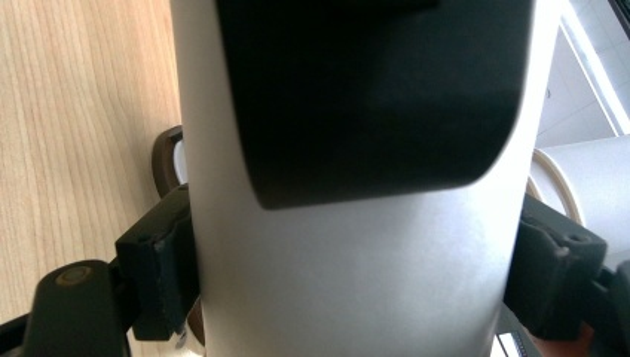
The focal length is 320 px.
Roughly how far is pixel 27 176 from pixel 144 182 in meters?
0.083

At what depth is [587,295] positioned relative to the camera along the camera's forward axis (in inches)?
2.46

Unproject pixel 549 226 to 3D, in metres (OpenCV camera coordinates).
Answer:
(0.049, 0.010, 0.067)

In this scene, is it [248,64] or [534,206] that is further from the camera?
[534,206]

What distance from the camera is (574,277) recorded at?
0.062m

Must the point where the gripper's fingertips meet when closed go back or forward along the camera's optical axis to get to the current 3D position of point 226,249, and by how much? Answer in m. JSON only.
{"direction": "back", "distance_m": 0.052}

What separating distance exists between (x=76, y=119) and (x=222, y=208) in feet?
0.680

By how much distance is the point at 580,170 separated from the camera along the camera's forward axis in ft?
0.665

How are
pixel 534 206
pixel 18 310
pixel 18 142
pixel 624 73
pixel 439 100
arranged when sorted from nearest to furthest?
1. pixel 439 100
2. pixel 534 206
3. pixel 18 310
4. pixel 18 142
5. pixel 624 73

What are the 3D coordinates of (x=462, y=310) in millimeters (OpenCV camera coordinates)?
(28, 25, 61)

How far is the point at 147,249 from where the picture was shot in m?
0.062

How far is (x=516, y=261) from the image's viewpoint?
0.238 ft

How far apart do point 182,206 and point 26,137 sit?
0.157 m

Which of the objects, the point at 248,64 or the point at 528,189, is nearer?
the point at 248,64

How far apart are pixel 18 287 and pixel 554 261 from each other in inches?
8.04

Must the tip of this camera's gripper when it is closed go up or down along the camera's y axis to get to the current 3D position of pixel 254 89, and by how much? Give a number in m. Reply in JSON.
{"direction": "up", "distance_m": 0.019}

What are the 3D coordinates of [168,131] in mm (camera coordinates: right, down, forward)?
(-127, -41, 282)

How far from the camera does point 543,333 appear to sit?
0.068m

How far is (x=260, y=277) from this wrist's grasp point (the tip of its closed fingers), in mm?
58

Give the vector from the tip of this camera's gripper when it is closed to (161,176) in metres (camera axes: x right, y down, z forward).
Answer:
(-0.131, -0.008, 0.145)

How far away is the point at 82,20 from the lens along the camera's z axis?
24.1 centimetres

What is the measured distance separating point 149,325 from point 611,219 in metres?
0.250

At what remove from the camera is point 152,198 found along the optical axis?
25.0cm

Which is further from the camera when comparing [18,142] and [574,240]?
[18,142]

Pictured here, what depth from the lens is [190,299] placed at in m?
0.075

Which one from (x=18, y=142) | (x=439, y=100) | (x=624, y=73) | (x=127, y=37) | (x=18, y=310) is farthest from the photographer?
(x=624, y=73)
